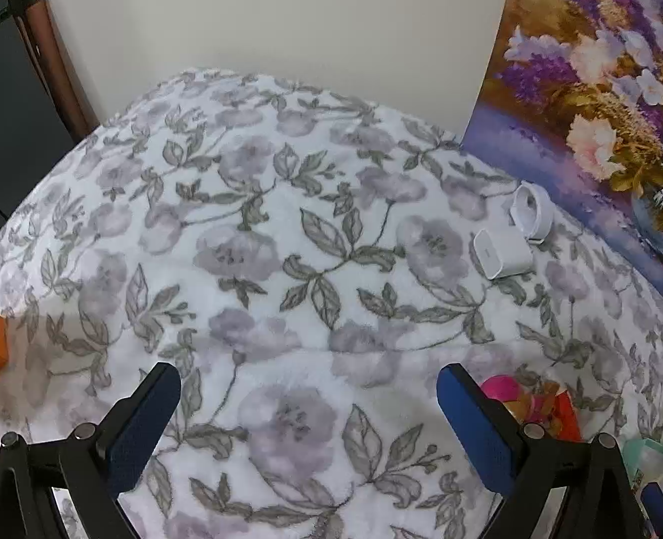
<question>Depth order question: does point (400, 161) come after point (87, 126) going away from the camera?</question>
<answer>No</answer>
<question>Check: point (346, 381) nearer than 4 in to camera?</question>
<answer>No</answer>
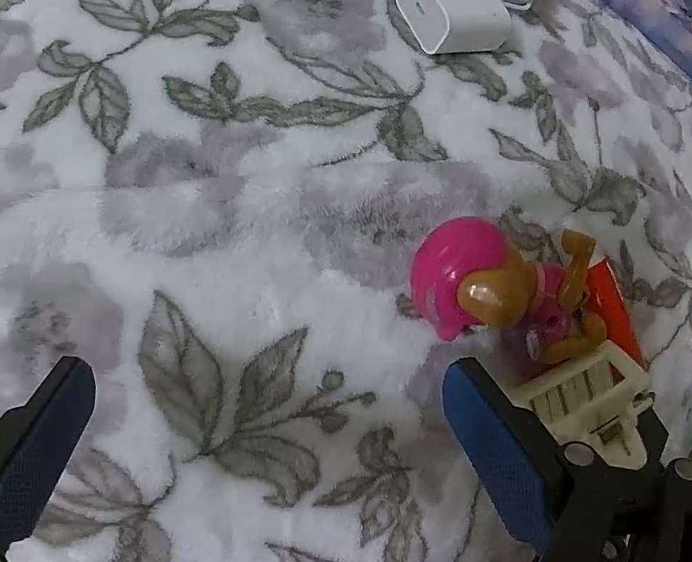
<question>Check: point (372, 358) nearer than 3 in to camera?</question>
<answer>No</answer>
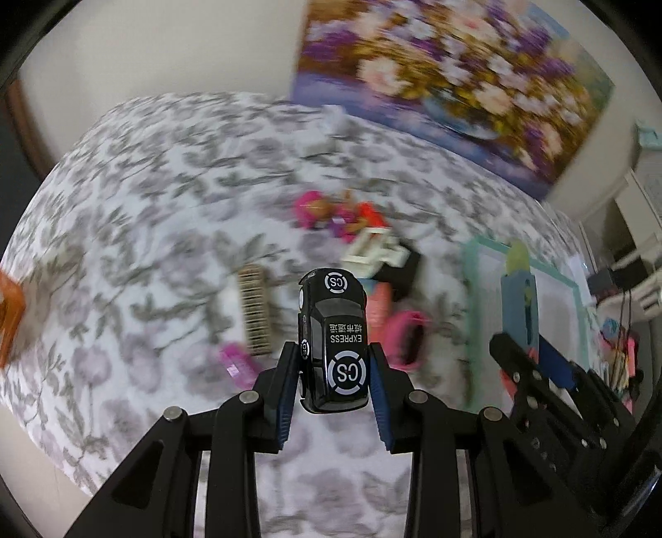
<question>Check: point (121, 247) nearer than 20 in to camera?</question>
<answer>Yes</answer>
